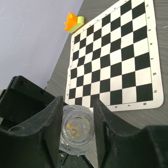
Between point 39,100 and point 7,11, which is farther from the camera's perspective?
point 7,11

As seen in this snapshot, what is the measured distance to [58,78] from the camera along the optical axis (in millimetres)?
622

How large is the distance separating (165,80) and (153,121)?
8.3cm

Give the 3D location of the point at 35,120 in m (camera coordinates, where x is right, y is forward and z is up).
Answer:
(-0.029, 0.089, -0.022)

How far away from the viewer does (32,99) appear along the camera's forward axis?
218 millimetres

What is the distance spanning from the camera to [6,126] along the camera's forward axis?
0.672 ft

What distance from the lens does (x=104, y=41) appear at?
46.6 cm

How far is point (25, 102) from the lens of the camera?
0.22 m

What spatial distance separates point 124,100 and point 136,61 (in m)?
0.10

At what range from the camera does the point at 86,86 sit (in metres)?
0.48

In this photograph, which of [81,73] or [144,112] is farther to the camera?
[81,73]

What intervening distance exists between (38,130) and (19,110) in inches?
6.44

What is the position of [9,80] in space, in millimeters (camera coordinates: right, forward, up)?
(-339, 676, 15)

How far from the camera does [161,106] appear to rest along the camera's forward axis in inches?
11.46

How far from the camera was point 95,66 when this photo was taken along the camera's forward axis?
1.526 feet

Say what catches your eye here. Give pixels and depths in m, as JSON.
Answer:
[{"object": "white cap", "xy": [77, 128], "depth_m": 0.147}]

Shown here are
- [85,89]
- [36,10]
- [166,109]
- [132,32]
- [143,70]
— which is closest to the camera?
[166,109]

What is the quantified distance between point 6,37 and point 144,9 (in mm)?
526
